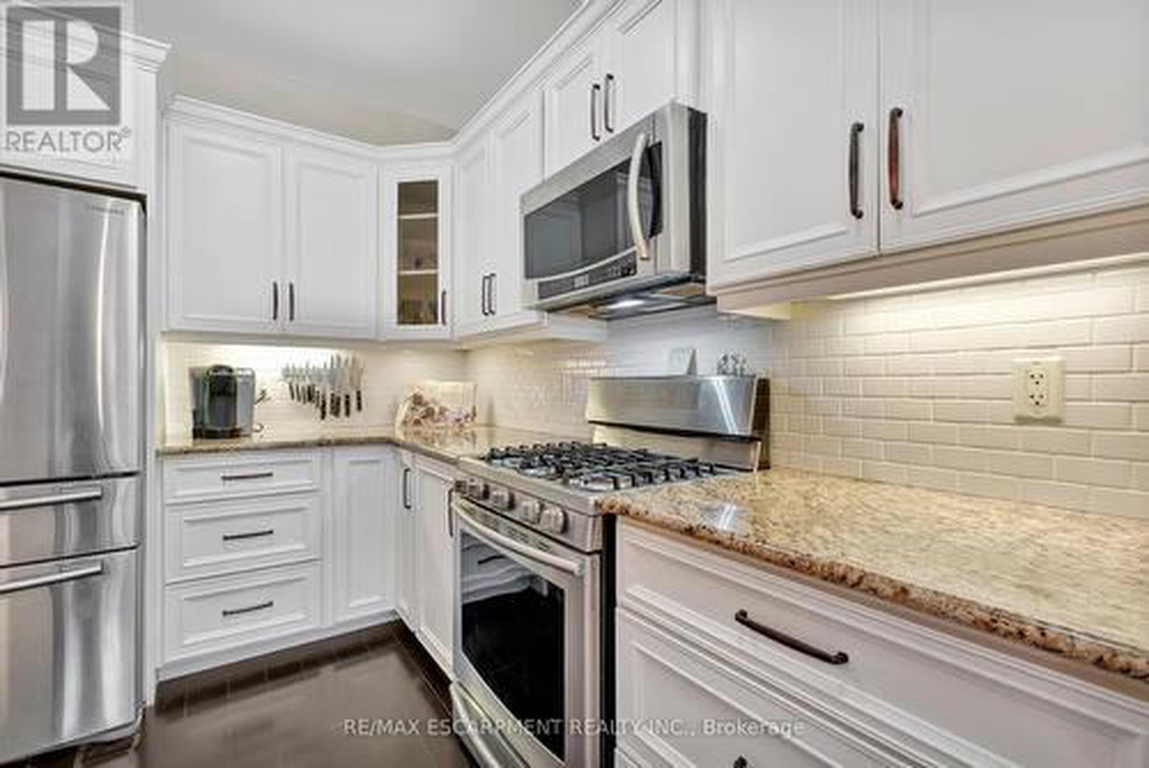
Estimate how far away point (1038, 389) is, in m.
1.06
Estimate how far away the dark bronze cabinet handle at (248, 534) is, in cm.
228.5
